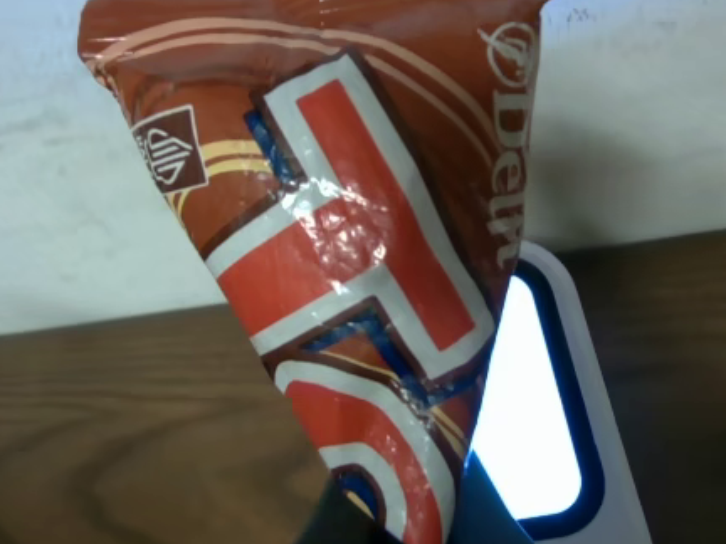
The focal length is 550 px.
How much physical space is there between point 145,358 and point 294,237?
302 millimetres

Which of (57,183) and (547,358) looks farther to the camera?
(57,183)

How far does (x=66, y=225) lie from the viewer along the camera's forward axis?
0.278 m

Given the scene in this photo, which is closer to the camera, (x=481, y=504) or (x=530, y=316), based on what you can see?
(x=481, y=504)

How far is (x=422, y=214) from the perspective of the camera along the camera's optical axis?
0.061 m

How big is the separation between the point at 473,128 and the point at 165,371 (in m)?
0.297

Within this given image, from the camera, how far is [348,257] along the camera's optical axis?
61mm

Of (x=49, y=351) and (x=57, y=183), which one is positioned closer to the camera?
(x=57, y=183)

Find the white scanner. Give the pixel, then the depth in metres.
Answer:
(600,497), 0.147 metres

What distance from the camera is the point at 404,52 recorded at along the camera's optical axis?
0.200 ft

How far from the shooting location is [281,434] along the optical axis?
0.272 metres

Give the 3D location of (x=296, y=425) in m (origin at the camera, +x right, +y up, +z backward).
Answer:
(-0.032, -0.076, -0.271)

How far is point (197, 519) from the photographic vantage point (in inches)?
10.31

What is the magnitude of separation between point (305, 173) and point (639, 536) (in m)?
0.141

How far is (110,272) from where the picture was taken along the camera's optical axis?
12.18 inches

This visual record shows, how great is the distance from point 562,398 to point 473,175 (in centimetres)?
11.6

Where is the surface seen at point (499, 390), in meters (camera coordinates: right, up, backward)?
(0.043, -0.037, -0.167)

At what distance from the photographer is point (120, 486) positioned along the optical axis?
0.948 feet
